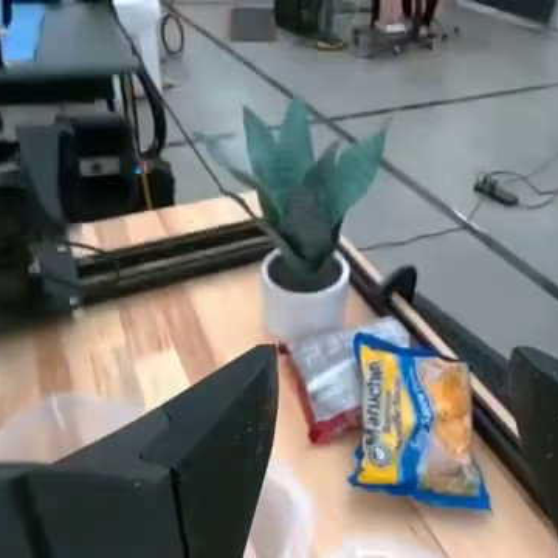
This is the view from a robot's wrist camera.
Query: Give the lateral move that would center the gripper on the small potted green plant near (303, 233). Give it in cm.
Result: 5.4 cm left.
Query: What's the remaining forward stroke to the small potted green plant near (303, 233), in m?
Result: Around 0.362 m.
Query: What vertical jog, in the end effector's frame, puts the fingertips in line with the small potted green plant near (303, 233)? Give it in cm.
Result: 6.8 cm down.
